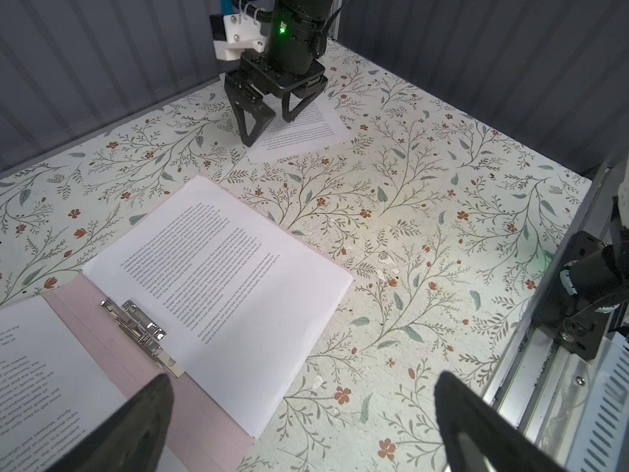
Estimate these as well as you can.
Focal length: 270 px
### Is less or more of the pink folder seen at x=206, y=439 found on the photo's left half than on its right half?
more

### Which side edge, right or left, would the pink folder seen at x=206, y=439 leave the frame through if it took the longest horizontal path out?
right

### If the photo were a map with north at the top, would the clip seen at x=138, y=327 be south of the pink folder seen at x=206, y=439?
no

